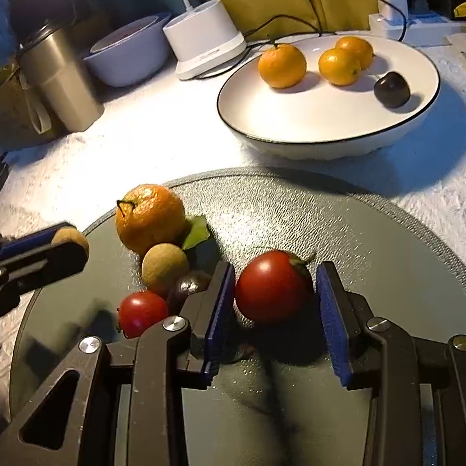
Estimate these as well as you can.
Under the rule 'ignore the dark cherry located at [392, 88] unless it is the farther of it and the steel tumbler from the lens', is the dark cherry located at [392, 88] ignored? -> yes
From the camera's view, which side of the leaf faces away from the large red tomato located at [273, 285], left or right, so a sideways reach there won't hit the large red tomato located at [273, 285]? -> left
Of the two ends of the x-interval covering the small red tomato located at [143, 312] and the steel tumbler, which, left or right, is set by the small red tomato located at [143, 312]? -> right
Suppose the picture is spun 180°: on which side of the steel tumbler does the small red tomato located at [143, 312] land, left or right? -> left
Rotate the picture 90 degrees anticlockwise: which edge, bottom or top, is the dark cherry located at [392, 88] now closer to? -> top
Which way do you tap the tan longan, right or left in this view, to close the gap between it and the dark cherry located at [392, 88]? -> right
